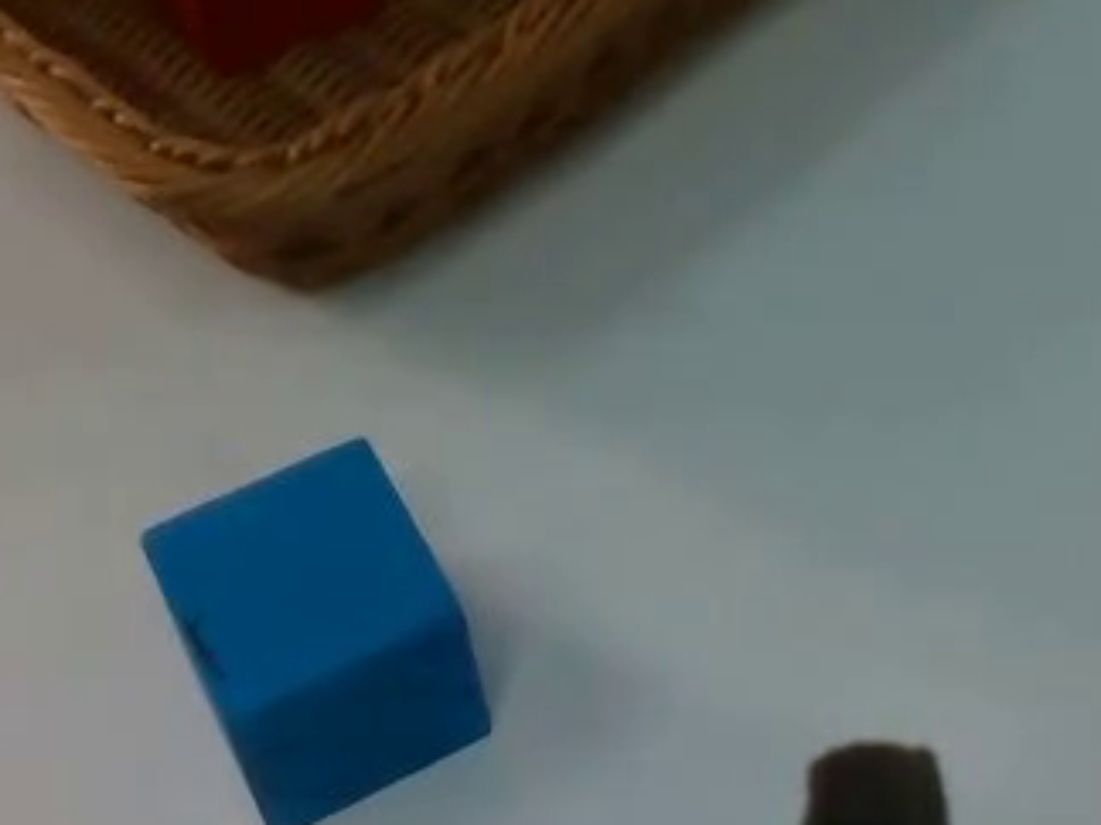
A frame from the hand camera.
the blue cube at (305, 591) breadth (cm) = 4.8
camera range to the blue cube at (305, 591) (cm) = 40.4
